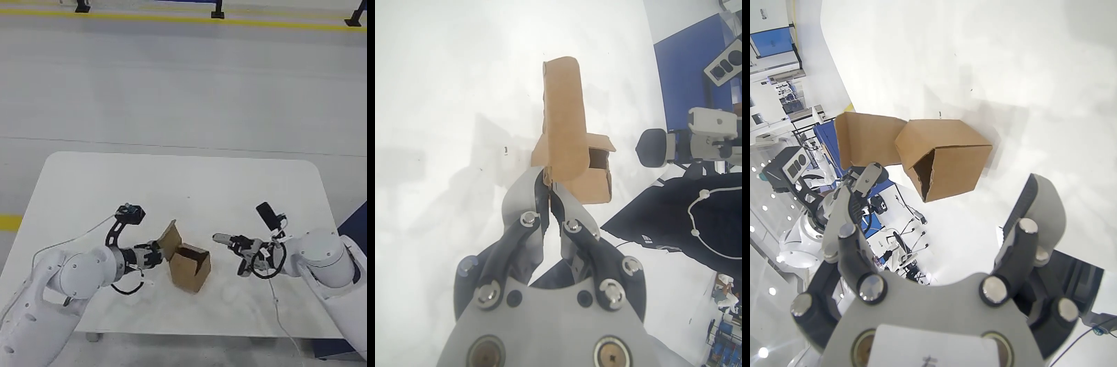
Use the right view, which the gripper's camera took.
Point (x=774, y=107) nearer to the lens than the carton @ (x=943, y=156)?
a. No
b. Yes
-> a
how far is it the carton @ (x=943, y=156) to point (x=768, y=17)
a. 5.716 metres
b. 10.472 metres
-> a
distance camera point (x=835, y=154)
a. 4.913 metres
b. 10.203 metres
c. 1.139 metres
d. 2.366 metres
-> c
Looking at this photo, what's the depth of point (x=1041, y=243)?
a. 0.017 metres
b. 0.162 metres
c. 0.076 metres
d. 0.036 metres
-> c
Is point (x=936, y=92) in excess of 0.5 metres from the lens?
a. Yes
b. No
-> b
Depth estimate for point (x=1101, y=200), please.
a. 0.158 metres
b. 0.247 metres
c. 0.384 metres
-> a
